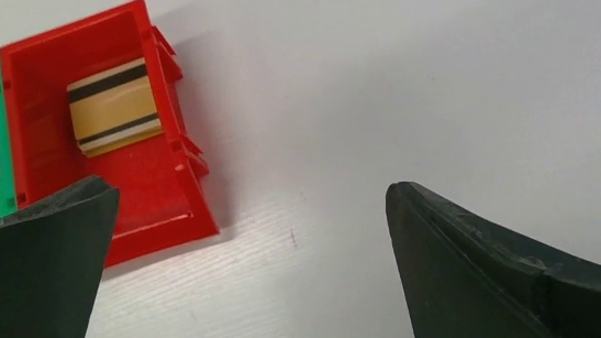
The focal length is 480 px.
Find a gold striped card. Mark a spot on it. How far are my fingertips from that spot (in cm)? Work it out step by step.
Where the fingertips would meet: pixel (248, 187), depth ≈ 14.9 cm
Gold striped card: pixel (113, 109), depth ≈ 39.7 cm
Forward = object depth - fingertip depth = 39.7 - 14.9 = 24.8 cm
Right of the fingertips ≈ -11.7 cm
Down from the fingertips ≈ -3.5 cm
Distance = √(forward² + right² + down²) = √(24.8² + (-11.7)² + (-3.5)²) = 27.6 cm
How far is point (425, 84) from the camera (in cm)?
38.1
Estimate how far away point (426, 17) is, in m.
0.398
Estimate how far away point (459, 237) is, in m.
0.096
